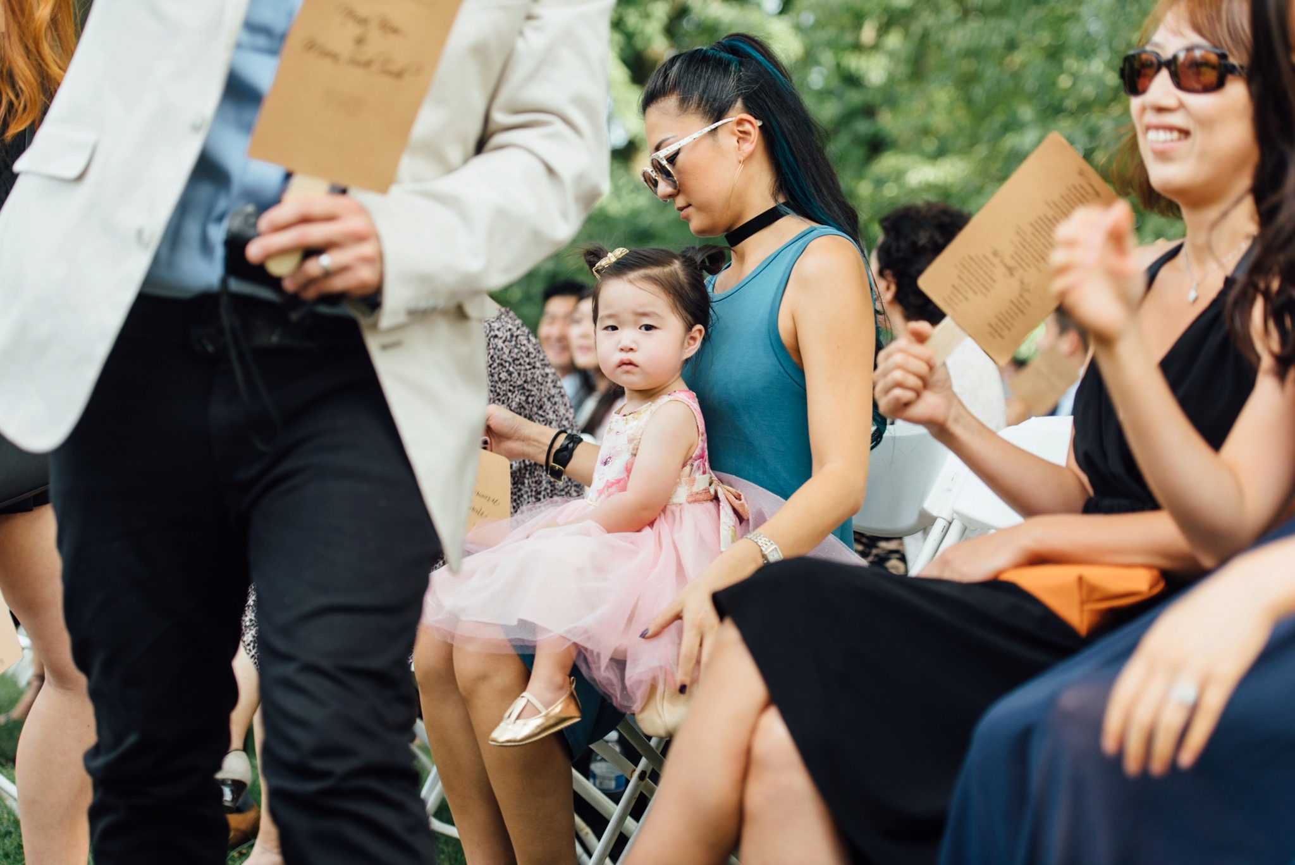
the white framed sunglasses at (663, 154) vs the black sunglasses at (1180, 68) nearer camera - The black sunglasses
pixel (372, 684) vs the gold ballet flat shoe at (536, 722) nearer camera - Pixel (372, 684)
the orange clutch bag vs the little girl nearer camera - The orange clutch bag
pixel (632, 621) vs pixel (1243, 499) nearer camera - Pixel (1243, 499)
pixel (415, 367) distance from viewpoint - 5.1 feet
straight-line distance the white framed sunglasses at (663, 154) to the little girl at (618, 519) - 1.5 feet
